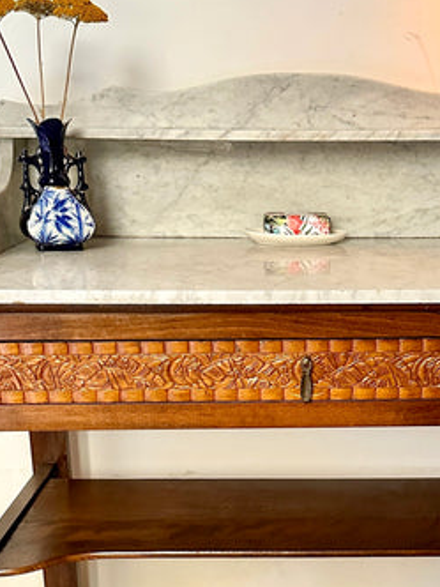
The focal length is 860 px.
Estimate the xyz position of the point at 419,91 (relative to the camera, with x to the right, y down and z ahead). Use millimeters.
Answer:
(417, -419, 1803)

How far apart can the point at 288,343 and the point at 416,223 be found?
2.14ft

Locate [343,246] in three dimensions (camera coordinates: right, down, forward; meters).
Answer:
(0.25, -0.09, 1.76)

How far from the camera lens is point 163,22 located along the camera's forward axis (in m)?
1.89

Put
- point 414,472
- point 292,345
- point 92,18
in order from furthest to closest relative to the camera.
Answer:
point 414,472
point 92,18
point 292,345

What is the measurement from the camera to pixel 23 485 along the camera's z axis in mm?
2034

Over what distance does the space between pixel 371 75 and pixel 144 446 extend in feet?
3.23

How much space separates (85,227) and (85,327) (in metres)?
0.37

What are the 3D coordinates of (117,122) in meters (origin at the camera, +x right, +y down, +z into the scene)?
(-0.20, -0.34, 1.82)

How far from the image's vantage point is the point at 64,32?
6.26 feet

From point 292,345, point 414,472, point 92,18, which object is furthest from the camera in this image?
point 414,472

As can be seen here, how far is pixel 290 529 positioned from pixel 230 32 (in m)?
1.04

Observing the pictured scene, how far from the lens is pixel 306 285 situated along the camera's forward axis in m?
1.30

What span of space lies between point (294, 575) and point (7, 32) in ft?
4.57

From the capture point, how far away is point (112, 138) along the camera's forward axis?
1.74 meters

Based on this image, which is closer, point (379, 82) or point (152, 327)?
point (152, 327)

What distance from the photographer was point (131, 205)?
1.91 metres

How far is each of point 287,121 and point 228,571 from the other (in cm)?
108

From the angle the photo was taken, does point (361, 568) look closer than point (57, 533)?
No

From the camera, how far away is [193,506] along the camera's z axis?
1763mm

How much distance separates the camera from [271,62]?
73.8 inches

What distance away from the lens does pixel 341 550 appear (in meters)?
1.55

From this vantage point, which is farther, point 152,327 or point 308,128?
point 308,128
